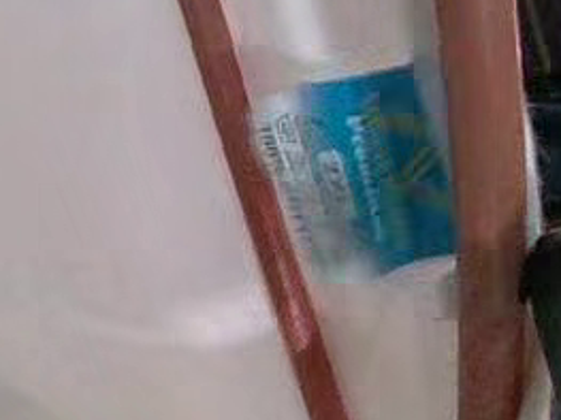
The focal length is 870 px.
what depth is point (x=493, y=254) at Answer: 10.5 cm
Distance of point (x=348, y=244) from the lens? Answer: 12.8 cm
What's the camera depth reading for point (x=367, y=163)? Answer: 11.6 cm
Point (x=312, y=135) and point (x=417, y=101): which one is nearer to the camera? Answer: point (x=417, y=101)
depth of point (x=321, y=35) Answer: 12.0 cm
